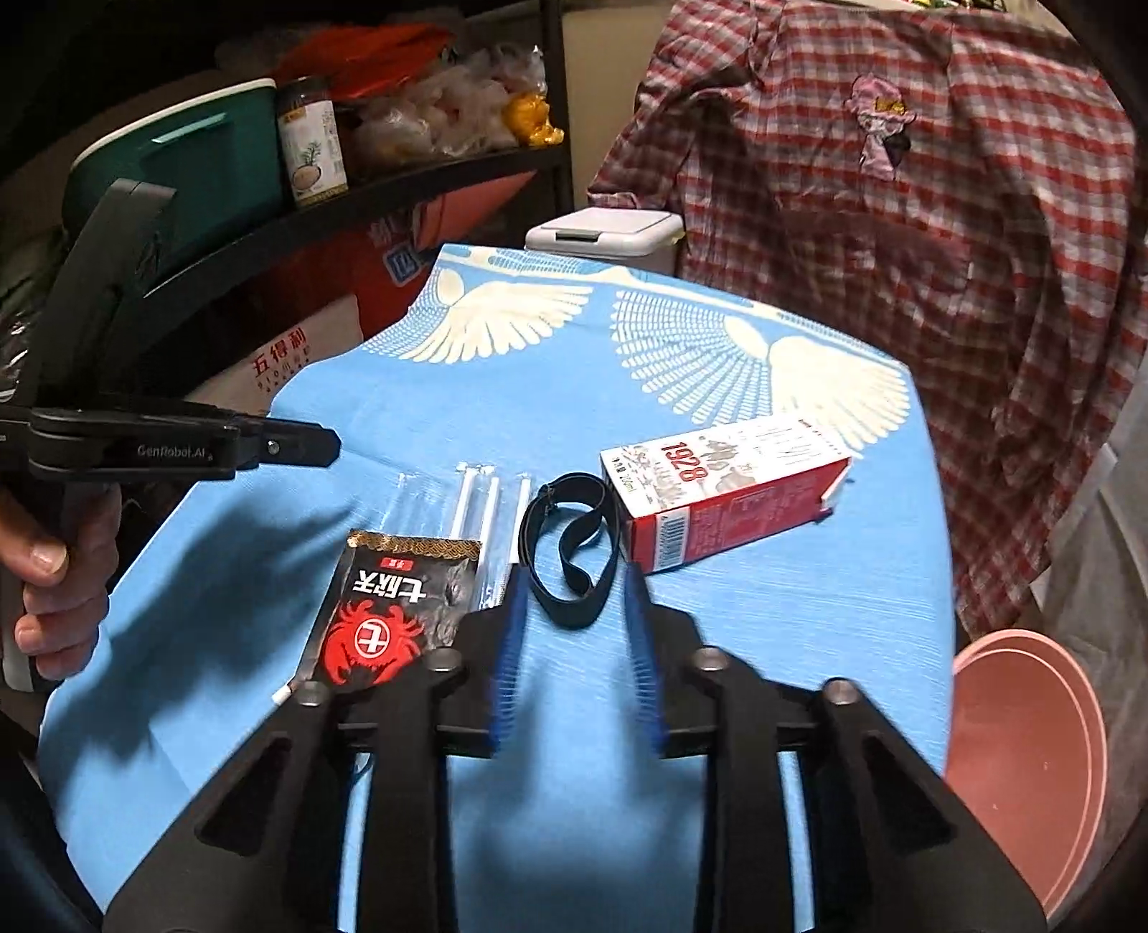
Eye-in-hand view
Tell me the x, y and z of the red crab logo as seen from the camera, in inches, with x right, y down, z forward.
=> -3.3, 2.8, 6.2
